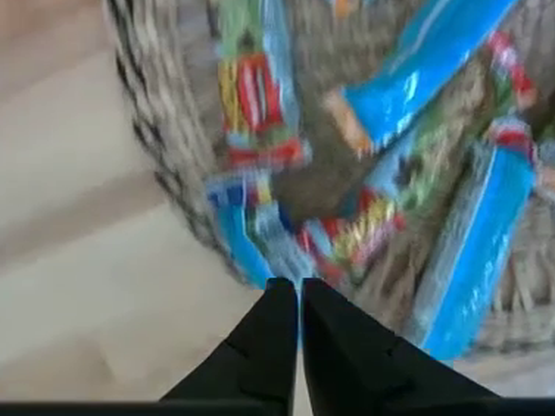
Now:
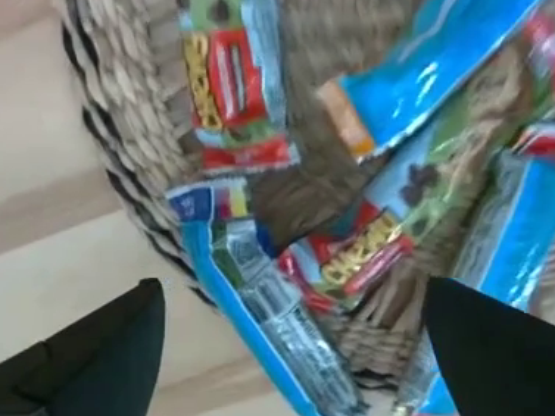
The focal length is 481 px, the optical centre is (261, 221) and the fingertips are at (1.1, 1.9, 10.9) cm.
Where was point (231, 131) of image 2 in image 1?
[256, 136]
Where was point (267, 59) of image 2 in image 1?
[283, 77]
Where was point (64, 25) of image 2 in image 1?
[118, 58]
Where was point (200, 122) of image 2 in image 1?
[231, 130]
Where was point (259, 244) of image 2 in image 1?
[282, 223]
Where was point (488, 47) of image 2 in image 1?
[458, 60]
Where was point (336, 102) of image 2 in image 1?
[339, 108]
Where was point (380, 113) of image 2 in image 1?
[375, 116]
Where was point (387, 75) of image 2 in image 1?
[380, 85]
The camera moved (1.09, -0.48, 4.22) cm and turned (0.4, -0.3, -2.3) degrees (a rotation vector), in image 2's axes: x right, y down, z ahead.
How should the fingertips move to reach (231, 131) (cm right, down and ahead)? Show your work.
In image 1: (256, 136)
Lens distortion: small
Corrected for the turn = (256, 136) rotated by (-0.4, 0.3, 2.3) degrees = (262, 139)
Disparity in x = 262 − 231 = 31 px
Pixels from centre = 262 − 261 = 1 px
Depth = (focal length × move right − pixels from centre × move ahead) ÷ disparity = (481 × 1.09 − 1 × 4.22) ÷ 31 = (524.29 − 4.22) ÷ 31 = 520.07 ÷ 31 = 16.8 cm
Right of the camera = (x − centre x) × depth ÷ focal length = (231 − 261) × 16.8 ÷ 481 = -1.0 cm
Down from the camera = (y − centre y) × depth ÷ focal length = (131 − 221) × 16.8 ÷ 481 = -3.1 cm
From the fingertips = (right, down, depth) − fingertips = (-1.0, -3.1, 16.8) − (1.1, 1.9, 10.9) = (-2.1, -5.0, 5.9) cm
Would the fingertips close on that exact spot? no
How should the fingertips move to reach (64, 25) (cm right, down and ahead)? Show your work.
In image 1: (118, 58)
Lens distortion: small
Corrected for the turn = (118, 58) rotated by (-0.4, 0.3, 2.3) degrees = (128, 56)
Disparity in x = 128 − 64 = 64 px
Pixels from centre = 128 − 261 = -133 px
Depth = (focal length × move right − pixels from centre × move ahead) ÷ disparity = (481 × 1.09 − (-133) × 4.22) ÷ 64 = (524.29 − (-561.26)) ÷ 64 = 1085.55 ÷ 64 = 17.0 cm
Right of the camera = (x − centre x) × depth ÷ focal length = (64 − 261) × 17.0 ÷ 481 = -7.0 cm
Down from the camera = (y − centre y) × depth ÷ focal length = (25 − 221) × 17.0 ÷ 481 = -6.9 cm
From the fingertips = (right, down, depth) − fingertips = (-7.0, -6.9, 17.0) − (1.1, 1.9, 10.9) = (-8.1, -8.8, 6.1) cm
Would the fingertips close on that exact spot? no
